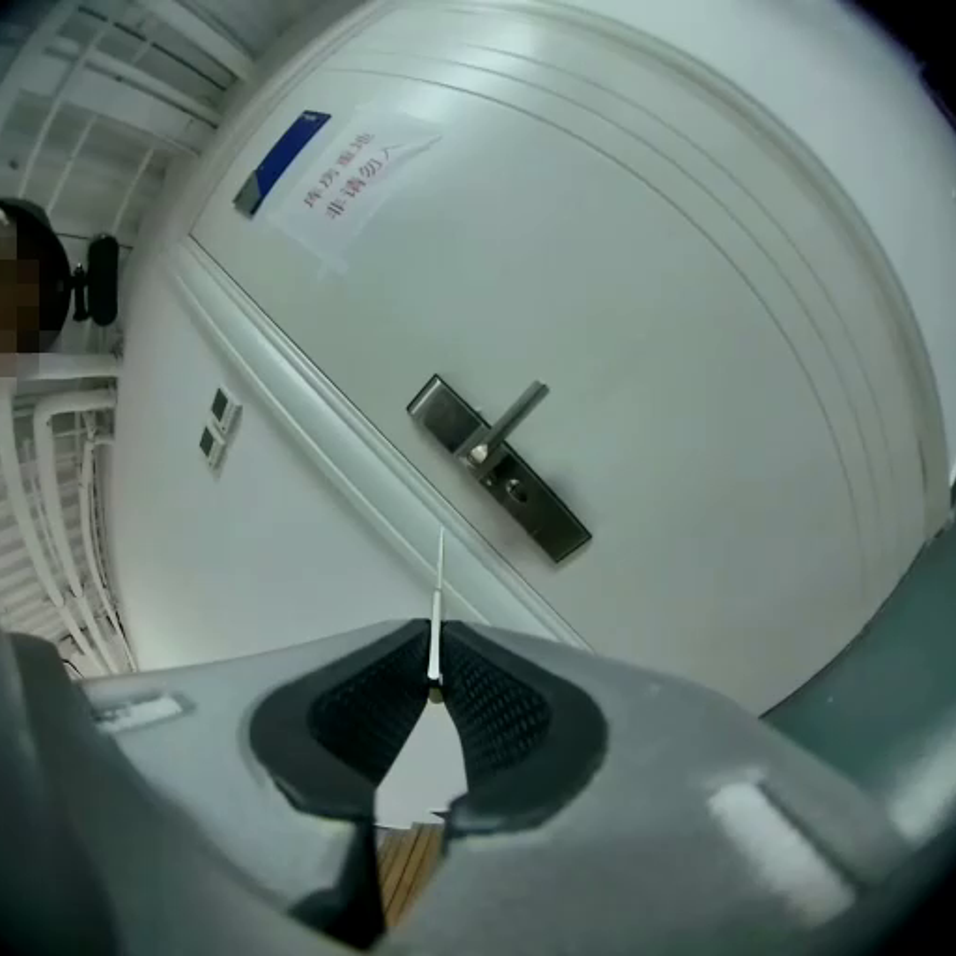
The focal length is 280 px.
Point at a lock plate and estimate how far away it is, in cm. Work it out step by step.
Pixel: (439, 409)
Endpoints: (421, 391), (577, 549)
Size in the image = √((577 − 421)² + (549 − 391)²) = 222 px
Physical size ≈ 32.4 cm
Depth = focal length × physical size ÷ size in the image = 280 × 32.4 ÷ 222 = 40.9 cm
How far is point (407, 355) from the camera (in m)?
0.394
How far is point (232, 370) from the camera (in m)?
0.491
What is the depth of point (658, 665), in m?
0.387
